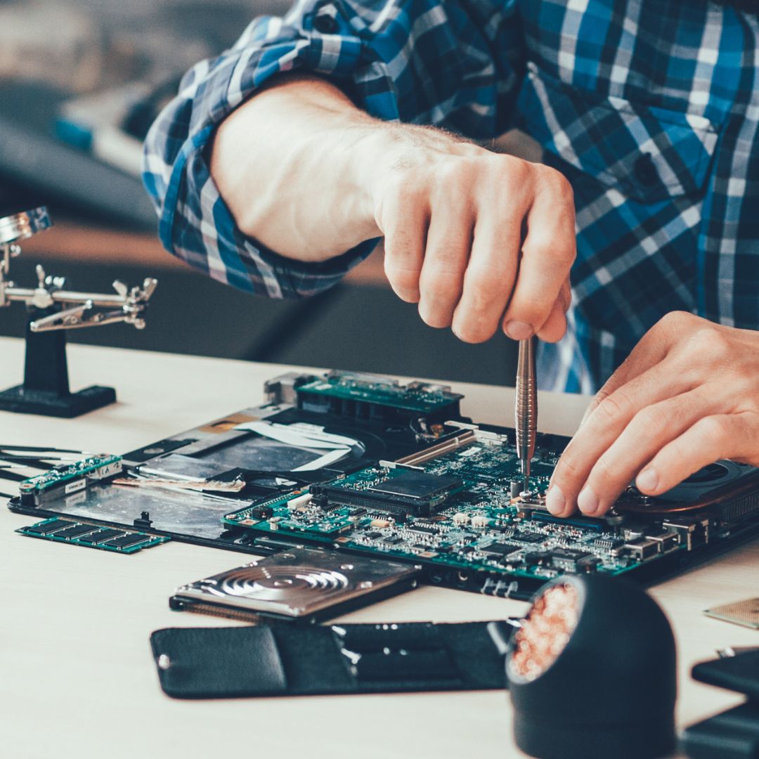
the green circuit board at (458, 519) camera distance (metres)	0.858
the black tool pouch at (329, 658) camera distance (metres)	0.751
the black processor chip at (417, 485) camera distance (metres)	0.883
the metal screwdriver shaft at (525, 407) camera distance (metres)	0.871
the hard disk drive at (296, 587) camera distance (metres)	0.798
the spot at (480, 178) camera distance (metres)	0.892
